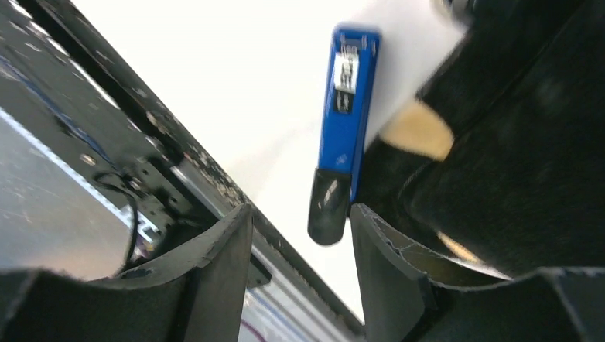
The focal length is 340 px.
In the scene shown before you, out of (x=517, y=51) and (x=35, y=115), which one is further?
(x=35, y=115)

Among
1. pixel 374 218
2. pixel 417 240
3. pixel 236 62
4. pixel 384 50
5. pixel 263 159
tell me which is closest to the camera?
pixel 374 218

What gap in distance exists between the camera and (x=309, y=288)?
412 mm

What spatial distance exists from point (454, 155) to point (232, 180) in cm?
20.2

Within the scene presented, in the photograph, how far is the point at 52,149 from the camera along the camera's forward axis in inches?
13.49

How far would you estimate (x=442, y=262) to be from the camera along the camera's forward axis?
8.3cm

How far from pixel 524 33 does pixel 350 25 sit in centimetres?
10.3

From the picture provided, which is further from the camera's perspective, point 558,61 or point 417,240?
point 417,240

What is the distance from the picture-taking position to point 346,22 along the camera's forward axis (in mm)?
221

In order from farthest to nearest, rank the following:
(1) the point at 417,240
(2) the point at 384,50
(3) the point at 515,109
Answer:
(1) the point at 417,240, (2) the point at 384,50, (3) the point at 515,109

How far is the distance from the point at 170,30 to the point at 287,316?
1.210 feet

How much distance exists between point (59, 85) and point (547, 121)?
14.27 inches

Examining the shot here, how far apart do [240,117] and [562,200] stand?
0.735ft

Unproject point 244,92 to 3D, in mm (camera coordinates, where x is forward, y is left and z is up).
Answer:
(268, 46, 63)

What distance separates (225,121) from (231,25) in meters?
0.079

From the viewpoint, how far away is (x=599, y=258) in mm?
125

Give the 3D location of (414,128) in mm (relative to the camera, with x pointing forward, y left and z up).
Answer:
(243, -82, 31)

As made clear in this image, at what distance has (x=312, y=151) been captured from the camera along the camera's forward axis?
28.8 cm

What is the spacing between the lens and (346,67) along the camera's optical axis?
0.659 feet

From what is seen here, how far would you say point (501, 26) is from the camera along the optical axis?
15.0 centimetres

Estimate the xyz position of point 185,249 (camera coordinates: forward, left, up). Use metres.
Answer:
(0.094, 0.033, -0.022)

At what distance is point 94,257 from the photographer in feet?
1.495

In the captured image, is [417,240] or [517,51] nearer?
[517,51]
